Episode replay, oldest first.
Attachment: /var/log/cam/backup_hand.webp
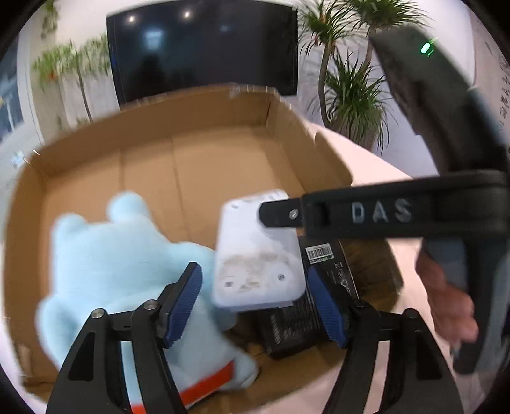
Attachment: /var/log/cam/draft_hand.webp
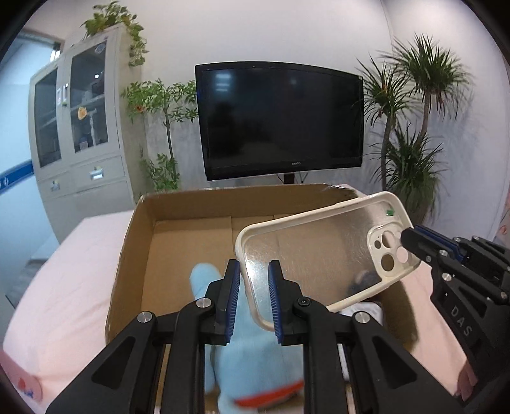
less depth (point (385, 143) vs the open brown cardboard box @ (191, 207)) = open brown cardboard box @ (191, 207)
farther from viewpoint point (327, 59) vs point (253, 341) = point (327, 59)
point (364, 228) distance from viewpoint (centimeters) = 14.3
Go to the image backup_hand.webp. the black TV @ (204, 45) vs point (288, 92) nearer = black TV @ (204, 45)
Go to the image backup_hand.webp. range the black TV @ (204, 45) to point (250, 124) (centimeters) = 84.0
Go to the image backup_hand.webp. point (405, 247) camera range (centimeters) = 26.4
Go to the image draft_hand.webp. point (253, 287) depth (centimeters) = 12.7
